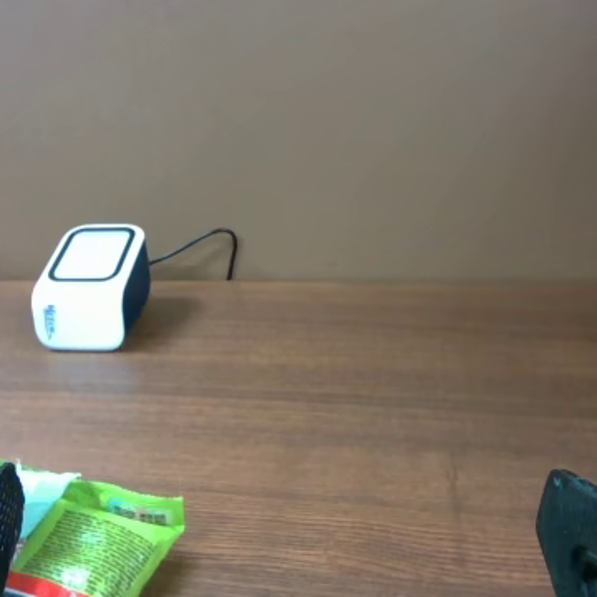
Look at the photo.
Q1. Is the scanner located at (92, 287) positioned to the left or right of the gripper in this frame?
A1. Left

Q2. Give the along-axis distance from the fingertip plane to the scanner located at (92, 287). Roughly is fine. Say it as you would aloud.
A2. Thirty-eight centimetres

